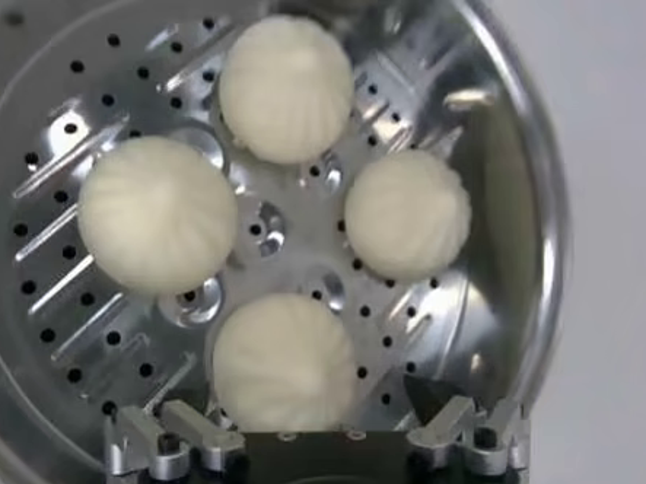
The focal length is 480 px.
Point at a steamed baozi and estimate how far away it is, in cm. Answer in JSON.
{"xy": [285, 86], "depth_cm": 22.8}
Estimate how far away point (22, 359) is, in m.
0.22
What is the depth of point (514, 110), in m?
0.24
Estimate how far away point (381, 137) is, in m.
0.29
